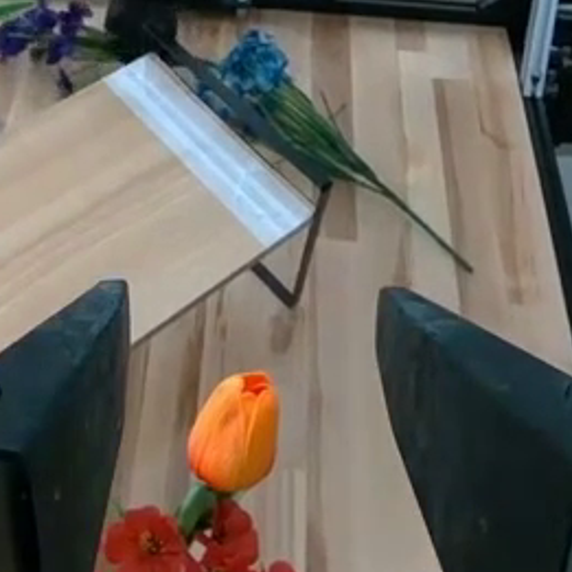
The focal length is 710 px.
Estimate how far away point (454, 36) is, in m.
0.808
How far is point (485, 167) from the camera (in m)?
0.704
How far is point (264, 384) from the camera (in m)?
0.297
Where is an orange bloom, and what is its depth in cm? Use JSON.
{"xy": [231, 448], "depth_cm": 28.8}
